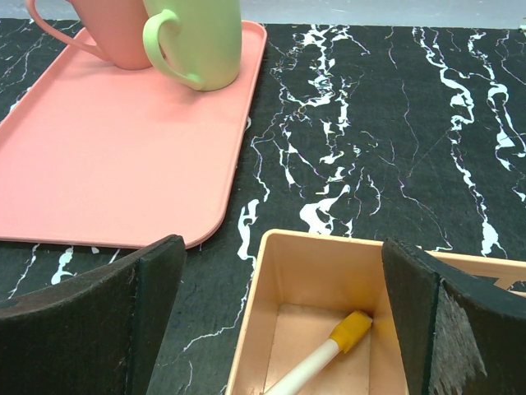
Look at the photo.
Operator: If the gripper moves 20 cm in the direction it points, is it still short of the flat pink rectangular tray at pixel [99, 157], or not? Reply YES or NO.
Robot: NO
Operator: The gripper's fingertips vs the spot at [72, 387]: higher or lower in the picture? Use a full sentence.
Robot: The gripper's fingertips are higher in the picture.
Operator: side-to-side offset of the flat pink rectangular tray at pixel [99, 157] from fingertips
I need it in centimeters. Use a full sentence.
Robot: Lining my fingers up with the flat pink rectangular tray at pixel [99, 157] takes a sideways move of 16 cm to the left.
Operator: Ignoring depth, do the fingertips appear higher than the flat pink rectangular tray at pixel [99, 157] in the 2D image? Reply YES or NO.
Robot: NO.
